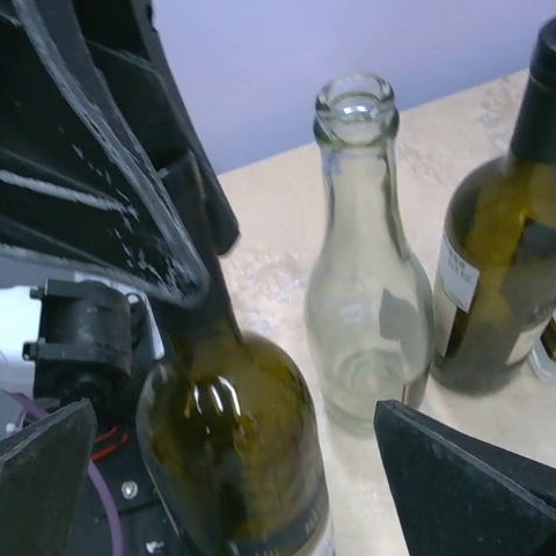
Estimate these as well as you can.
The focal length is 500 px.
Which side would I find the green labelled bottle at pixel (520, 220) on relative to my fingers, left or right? right
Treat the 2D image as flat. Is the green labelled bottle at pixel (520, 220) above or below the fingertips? above
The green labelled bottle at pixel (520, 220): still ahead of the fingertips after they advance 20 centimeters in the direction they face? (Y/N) N
